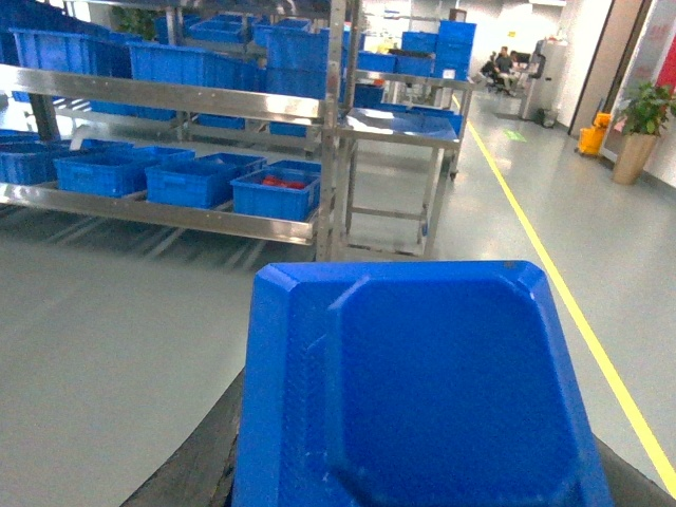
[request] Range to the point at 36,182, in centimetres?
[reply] 211.5 centimetres
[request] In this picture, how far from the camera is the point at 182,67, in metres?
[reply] 1.784 metres
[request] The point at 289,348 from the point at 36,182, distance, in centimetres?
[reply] 260.4 centimetres
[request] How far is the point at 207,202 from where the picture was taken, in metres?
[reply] 2.052 metres
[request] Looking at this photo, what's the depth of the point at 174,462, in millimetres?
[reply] 69 millimetres
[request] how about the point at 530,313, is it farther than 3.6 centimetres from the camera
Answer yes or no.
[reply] Yes
